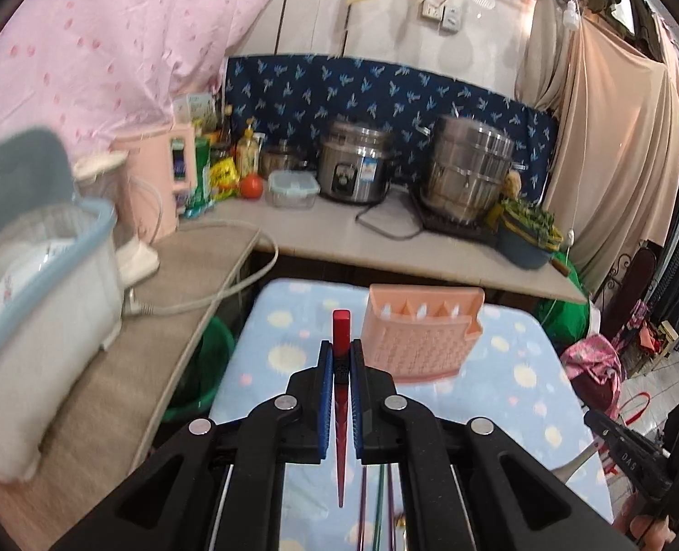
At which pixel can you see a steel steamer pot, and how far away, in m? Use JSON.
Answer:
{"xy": [470, 171], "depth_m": 0.706}

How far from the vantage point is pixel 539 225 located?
2.165ft

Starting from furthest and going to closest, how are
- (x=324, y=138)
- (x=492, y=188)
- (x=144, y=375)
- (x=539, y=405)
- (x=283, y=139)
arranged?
(x=283, y=139) → (x=324, y=138) → (x=492, y=188) → (x=539, y=405) → (x=144, y=375)

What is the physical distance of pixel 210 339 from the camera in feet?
2.150

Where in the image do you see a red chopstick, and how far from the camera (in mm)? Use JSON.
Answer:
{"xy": [341, 330], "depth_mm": 112}

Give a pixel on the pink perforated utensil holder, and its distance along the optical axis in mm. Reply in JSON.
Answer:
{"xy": [420, 339], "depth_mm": 363}

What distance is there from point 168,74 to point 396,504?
1.130 metres

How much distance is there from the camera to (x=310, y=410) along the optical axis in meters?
0.075

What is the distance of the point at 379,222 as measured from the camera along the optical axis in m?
0.824

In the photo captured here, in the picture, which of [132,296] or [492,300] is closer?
[132,296]

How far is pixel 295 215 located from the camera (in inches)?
30.53

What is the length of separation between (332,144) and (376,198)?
9.23 inches

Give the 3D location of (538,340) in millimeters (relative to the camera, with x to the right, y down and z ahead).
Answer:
(476, 156, 533)

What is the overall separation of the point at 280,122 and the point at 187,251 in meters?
0.771

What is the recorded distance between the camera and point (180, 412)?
45.3 centimetres

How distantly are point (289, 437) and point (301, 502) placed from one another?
0.960 ft

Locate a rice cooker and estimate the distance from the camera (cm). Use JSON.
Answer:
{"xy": [356, 166], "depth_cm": 80.7}

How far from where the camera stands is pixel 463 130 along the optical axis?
0.666 meters

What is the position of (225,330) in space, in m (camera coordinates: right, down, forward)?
(-0.290, 0.141, 0.662)

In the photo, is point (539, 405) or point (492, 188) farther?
point (492, 188)

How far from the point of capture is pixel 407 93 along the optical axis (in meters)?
0.887

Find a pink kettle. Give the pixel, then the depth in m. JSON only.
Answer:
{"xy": [158, 185], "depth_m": 0.479}
